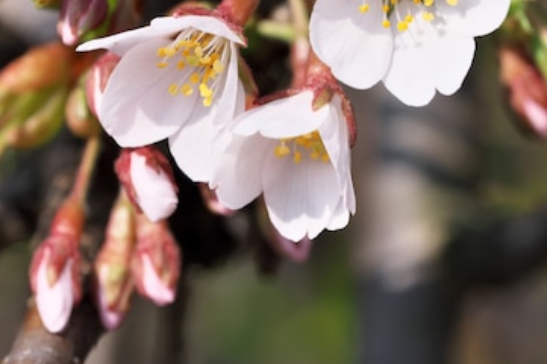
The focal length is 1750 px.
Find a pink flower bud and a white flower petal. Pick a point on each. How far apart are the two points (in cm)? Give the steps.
Pink flower bud: pixel (58, 269), depth ≈ 23.8 cm
White flower petal: pixel (143, 100), depth ≈ 23.0 cm
Offset across the image ≈ 2.6 cm
Depth offset = 23.8 - 23.0 = 0.8 cm
Total distance = √(offset across the image² + depth offset²) = √(2.6² + 0.8²) = 2.7 cm
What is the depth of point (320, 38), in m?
0.23
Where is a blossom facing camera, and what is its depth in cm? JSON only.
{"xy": [403, 3], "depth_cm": 23.9}
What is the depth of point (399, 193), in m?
0.37
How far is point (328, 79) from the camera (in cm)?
22.8
